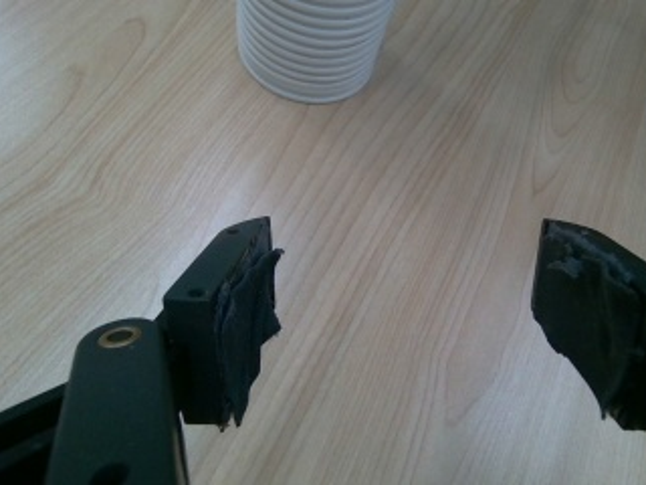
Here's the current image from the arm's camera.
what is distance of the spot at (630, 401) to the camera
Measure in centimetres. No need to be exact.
It's roughly 7 cm from the lens.

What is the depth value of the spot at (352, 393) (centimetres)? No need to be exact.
Roughly 17 cm from the viewpoint.

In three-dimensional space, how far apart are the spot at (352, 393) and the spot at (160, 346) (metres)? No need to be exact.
Roughly 0.12 m.

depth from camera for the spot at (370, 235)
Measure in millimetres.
199 mm, roughly.

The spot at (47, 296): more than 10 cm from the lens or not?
yes

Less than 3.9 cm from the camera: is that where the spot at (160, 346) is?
no

